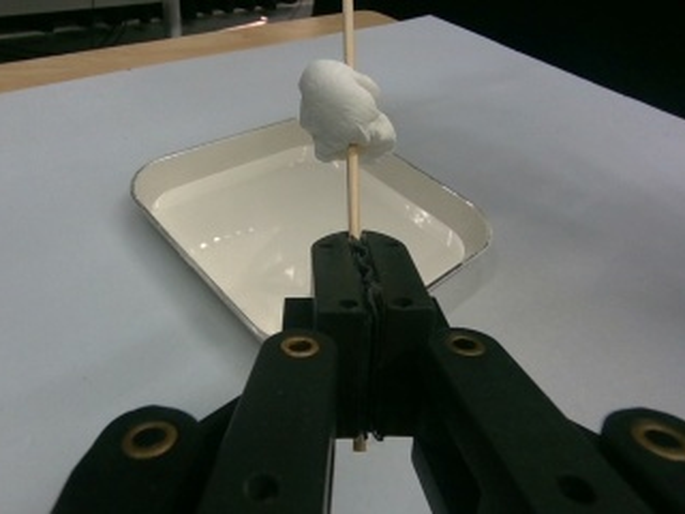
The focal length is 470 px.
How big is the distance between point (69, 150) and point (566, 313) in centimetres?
29.5

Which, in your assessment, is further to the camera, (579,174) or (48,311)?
(579,174)

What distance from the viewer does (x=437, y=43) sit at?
1.682 ft

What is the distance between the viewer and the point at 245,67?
1.300 feet

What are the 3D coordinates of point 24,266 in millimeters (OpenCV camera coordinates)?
(-146, 4, 203)

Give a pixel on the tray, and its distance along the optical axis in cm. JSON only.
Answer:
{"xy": [242, 225], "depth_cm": 24.5}

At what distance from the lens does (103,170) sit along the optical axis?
262 mm

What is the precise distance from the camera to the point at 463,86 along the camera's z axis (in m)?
0.439

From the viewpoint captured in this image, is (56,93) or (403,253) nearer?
(403,253)

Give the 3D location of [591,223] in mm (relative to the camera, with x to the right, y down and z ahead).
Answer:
(159, -21, 308)

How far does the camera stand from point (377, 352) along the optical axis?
0.080 m

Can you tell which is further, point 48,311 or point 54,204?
point 54,204

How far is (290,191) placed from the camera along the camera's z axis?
0.900 ft

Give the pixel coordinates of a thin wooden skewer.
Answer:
(354, 202)

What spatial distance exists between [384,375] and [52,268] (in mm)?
189

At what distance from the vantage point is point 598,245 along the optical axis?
0.291 m

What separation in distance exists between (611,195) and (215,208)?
272 mm

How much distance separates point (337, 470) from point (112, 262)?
0.140 meters

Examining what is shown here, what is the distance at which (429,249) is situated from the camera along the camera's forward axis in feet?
0.848
